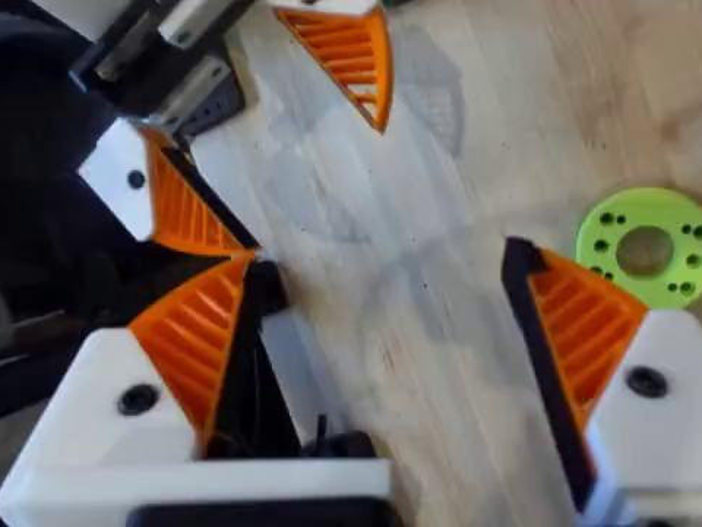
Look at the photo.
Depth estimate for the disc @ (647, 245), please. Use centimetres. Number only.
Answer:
36.4
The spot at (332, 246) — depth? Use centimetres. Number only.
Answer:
46.1
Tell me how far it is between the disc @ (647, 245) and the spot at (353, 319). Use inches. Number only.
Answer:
9.3
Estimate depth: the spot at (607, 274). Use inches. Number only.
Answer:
14.5
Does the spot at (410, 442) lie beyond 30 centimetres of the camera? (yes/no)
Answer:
yes
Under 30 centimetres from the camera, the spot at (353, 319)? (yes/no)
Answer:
no
